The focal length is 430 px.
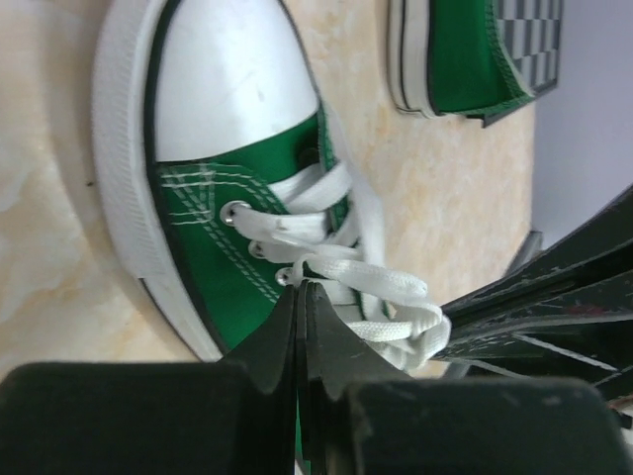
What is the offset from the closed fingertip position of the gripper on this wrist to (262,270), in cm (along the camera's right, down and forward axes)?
(-1.6, -0.7, 0.6)

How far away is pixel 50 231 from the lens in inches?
5.11

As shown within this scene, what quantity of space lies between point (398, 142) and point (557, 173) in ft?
1.645

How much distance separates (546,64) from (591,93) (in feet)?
0.406

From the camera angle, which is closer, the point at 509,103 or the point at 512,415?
the point at 512,415

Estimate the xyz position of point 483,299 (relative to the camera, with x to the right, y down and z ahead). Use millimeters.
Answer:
(64, 24, 166)

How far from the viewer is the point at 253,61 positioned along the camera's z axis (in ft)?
0.428

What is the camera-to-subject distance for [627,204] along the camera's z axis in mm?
159

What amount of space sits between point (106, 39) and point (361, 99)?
165 mm

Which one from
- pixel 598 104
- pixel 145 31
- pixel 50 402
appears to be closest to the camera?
pixel 50 402

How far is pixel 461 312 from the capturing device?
0.168 metres

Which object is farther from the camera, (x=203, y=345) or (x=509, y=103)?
(x=509, y=103)

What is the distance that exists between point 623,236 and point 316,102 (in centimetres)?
12.1

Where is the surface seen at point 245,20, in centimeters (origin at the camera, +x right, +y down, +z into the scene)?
(-2.1, -6.5, 12.7)

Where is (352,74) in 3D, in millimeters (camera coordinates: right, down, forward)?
(21, -94, 247)

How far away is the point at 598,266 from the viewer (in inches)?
6.24

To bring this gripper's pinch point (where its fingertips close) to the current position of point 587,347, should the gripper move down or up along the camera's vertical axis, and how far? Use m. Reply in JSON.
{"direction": "down", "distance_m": 0.025}

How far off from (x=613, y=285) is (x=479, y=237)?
0.338 metres

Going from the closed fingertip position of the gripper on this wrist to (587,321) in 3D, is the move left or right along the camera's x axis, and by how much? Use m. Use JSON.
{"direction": "right", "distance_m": 0.099}

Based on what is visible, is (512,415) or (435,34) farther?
(435,34)

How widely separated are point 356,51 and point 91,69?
157 millimetres

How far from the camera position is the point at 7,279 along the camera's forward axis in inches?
4.80

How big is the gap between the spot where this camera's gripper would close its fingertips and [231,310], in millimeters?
28

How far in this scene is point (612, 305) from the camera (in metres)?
0.148

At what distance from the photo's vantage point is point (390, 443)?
0.101 ft

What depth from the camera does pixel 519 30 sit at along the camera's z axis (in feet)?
1.399

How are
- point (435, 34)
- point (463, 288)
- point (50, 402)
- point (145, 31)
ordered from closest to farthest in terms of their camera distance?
point (50, 402), point (145, 31), point (435, 34), point (463, 288)
